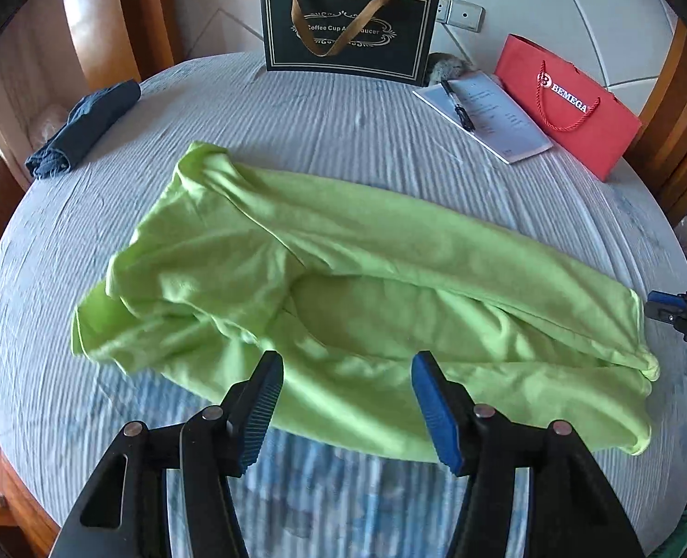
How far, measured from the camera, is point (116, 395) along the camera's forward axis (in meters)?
0.160

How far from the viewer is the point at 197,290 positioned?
17.3 cm

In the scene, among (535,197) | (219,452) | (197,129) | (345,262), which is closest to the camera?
(219,452)

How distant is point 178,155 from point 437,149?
318 millimetres

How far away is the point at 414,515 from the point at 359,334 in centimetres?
13.5

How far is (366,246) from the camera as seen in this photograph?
217 mm

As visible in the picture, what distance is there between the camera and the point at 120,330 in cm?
16.3

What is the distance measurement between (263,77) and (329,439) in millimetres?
535

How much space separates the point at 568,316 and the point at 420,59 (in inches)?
16.76

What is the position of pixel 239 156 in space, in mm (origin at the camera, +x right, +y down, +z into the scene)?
(-116, -138, 284)

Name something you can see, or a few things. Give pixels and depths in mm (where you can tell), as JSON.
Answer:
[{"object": "lime-green garment", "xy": [339, 289], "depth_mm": 206}, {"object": "pen", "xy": [462, 112], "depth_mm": 329}, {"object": "folded dark blue cloth", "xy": [85, 127]}, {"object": "red paper bag", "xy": [571, 104]}, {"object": "black gift bag", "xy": [349, 30]}]

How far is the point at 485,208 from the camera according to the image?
260 mm

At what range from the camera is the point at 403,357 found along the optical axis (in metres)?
0.183

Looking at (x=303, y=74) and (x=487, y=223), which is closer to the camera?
(x=487, y=223)

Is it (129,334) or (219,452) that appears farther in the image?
(129,334)

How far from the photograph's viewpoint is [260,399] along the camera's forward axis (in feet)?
0.279

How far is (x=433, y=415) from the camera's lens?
3.34 inches

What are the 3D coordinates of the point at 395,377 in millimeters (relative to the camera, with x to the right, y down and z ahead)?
(33, 63, 173)
